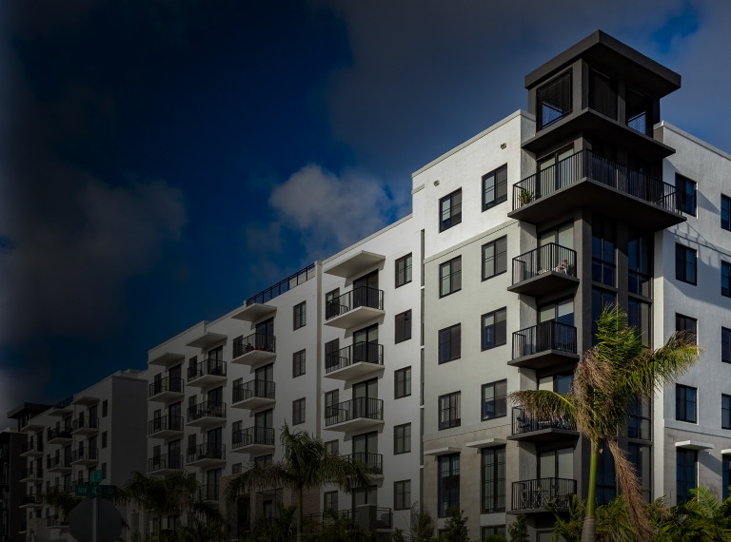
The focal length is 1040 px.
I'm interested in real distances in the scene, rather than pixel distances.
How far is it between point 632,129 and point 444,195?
9328mm

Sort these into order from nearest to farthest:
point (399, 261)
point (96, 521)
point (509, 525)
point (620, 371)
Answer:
point (96, 521), point (620, 371), point (509, 525), point (399, 261)

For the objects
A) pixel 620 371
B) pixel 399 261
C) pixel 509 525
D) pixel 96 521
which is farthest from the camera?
pixel 399 261

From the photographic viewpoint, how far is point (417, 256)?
157 feet

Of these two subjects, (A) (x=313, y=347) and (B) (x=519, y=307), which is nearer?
(B) (x=519, y=307)

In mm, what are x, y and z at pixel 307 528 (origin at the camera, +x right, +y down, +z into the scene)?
(-2652, 11859, 47875)

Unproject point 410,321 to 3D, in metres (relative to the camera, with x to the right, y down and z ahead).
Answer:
(2.10, 2.36, 48.25)

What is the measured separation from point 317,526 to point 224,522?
30.3 ft

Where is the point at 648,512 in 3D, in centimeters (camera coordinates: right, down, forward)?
(896, 763, 3288)

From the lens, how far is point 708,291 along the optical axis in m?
42.6

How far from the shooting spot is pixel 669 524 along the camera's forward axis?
33.7m

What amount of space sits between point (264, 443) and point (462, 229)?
21.2 metres

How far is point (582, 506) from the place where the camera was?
33531 millimetres

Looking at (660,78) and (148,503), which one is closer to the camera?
(660,78)

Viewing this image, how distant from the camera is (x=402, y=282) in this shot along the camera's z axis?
49281 millimetres

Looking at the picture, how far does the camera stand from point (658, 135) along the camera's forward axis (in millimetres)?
41875

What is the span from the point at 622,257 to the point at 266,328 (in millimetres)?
27688

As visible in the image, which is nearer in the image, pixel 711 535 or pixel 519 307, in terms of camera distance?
pixel 711 535

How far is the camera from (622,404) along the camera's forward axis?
90.9ft

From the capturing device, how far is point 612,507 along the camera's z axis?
32562 millimetres

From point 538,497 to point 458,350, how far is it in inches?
322

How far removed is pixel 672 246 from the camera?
41625 millimetres

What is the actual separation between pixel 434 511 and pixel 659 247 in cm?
1427
